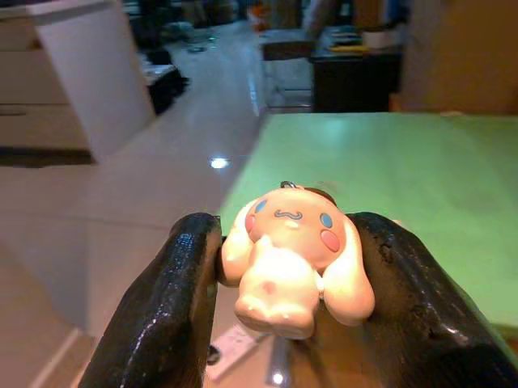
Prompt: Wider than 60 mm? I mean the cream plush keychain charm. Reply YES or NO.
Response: NO

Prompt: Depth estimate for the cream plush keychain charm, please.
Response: 81 mm

